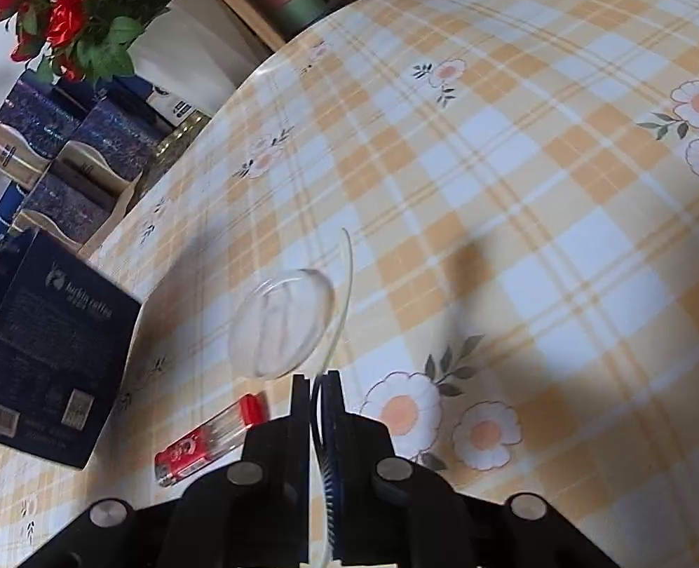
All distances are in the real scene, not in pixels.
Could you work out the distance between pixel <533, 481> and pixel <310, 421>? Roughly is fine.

83 millimeters.

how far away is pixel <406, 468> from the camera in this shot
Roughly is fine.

80 millimeters.

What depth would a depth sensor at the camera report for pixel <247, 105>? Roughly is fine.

487 millimeters.

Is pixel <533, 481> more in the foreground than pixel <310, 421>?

No.

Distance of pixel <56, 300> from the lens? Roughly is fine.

255 millimeters.

